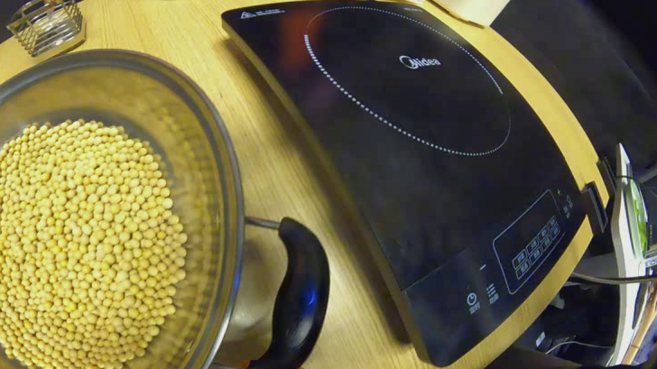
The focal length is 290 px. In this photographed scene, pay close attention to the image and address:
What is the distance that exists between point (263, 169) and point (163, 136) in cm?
7.2

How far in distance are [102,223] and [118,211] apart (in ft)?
0.047

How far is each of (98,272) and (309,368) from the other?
0.155 m

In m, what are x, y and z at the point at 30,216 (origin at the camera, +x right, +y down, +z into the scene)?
(-0.201, 0.015, 0.118)

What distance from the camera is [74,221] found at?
13.2 centimetres

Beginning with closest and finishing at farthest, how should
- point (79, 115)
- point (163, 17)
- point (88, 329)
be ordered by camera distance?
point (88, 329) < point (79, 115) < point (163, 17)

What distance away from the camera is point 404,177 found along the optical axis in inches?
6.29

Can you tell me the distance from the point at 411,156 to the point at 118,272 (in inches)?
7.66

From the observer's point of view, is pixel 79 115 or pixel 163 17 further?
pixel 163 17

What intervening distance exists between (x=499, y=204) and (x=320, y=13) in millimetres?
212

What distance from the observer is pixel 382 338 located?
170 mm

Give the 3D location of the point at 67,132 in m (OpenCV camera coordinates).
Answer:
(-0.193, -0.058, 0.152)

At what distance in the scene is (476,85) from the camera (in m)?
0.215

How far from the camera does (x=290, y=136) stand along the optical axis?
21.0 cm

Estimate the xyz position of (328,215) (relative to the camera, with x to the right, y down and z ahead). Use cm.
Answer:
(0.0, 2.3, 19.3)

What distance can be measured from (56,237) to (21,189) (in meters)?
0.061

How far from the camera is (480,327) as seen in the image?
0.458ft

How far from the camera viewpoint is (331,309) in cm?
16.9

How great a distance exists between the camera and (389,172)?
159mm

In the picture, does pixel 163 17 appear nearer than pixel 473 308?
No

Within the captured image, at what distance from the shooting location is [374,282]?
0.600 ft

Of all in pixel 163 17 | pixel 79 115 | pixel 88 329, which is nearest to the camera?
pixel 88 329

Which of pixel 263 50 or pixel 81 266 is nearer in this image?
pixel 81 266
